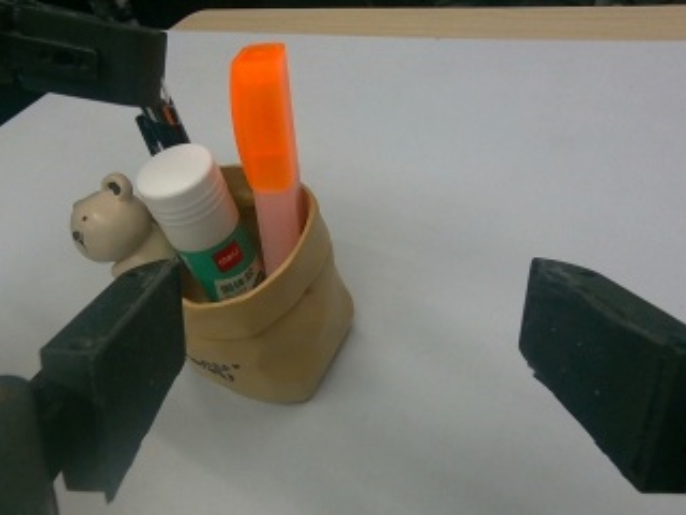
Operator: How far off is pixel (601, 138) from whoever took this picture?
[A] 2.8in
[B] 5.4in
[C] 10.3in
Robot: [C]
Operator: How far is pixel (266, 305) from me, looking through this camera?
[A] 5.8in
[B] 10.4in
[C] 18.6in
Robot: [A]
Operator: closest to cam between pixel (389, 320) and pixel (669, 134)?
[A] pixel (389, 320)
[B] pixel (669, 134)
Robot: [A]
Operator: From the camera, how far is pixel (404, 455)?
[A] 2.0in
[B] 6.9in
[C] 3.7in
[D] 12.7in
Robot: [B]
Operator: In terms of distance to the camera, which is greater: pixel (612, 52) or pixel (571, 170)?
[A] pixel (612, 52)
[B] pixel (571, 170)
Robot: [A]
